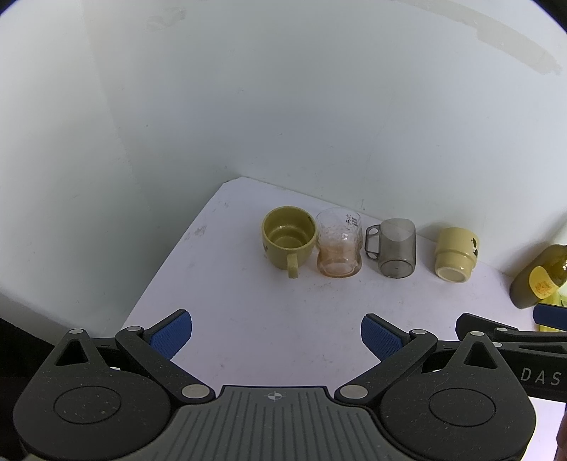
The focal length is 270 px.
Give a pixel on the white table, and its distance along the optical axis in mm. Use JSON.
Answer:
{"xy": [269, 312], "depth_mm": 416}

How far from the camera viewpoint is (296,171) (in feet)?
1.694

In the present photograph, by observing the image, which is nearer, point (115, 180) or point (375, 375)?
point (375, 375)

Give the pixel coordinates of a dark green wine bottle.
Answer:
(539, 275)

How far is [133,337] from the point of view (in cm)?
8.6

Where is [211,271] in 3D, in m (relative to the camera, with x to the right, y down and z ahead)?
(-0.116, 0.035, 0.456)

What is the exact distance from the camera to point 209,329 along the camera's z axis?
0.398 m

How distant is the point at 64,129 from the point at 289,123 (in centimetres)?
54.4

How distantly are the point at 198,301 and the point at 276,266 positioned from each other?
145mm

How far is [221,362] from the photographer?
37.0 cm

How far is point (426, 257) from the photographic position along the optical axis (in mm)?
477

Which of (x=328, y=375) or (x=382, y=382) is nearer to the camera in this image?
(x=382, y=382)

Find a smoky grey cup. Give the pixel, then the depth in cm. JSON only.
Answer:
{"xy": [396, 247], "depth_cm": 41.7}

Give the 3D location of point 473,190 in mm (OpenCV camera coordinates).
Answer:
(345, -109, 366)

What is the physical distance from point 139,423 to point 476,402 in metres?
0.083

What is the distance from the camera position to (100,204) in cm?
65.7

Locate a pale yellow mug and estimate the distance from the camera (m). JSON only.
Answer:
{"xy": [455, 254], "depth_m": 0.392}

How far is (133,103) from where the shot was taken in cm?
50.5

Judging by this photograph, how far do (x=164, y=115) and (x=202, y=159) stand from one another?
143 millimetres

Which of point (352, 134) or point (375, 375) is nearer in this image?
point (375, 375)

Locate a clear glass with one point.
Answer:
(339, 248)

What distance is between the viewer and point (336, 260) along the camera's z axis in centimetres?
42.3

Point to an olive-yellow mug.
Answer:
(289, 241)
